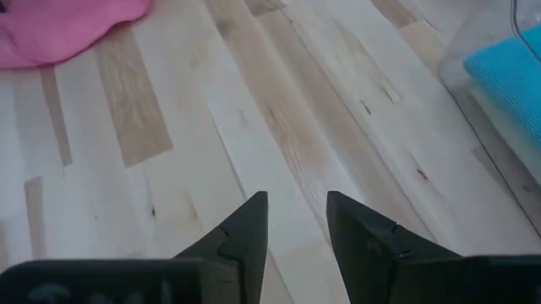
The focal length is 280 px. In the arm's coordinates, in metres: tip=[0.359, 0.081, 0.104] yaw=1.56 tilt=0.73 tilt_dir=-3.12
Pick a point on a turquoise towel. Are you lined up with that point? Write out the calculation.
Turquoise towel: at (502, 67)
Spot straight below the gripper: (289, 230)
Offset right in the picture ~ 0.177 m
Offset up in the picture ~ 0.125 m
Picture right, in the arm's axes = (cos(yaw), sin(yaw)) = (cos(1.56), sin(1.56)) = (0.011, 1.000)
Picture up, in the arm's axes = (-sin(yaw), cos(yaw)) = (-1.000, 0.011)
Move = offset right * picture right + offset up * picture up = 0.177 * (0.011, 1.000) + 0.125 * (-1.000, 0.011) = (-0.123, 0.178) m
Goal = tip + move = (0.359, 0.081) + (-0.123, 0.178) = (0.236, 0.259) m
Distance to move = sqrt((-0.123)**2 + 0.178**2) = 0.216 m
Lined up (within 0.02 m)? 0.216 >= 0.02, so no
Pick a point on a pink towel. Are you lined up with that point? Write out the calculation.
Pink towel: at (49, 28)
Spot straight below the gripper: (289, 230)
Offset right in the picture ~ -0.257 m
Offset up in the picture ~ 0.210 m
Picture right, in the arm's axes = (cos(yaw), sin(yaw)) = (cos(1.56), sin(1.56)) = (0.011, 1.000)
Picture up, in the arm's axes = (-sin(yaw), cos(yaw)) = (-1.000, 0.011)
Move = offset right * picture right + offset up * picture up = -0.257 * (0.011, 1.000) + 0.210 * (-1.000, 0.011) = (-0.213, -0.255) m
Goal = tip + move = (0.359, 0.081) + (-0.213, -0.255) = (0.146, -0.174) m
Distance to move = sqrt((-0.213)**2 + (-0.255)**2) = 0.332 m
Lined up (within 0.02 m)? 0.332 >= 0.02, so no
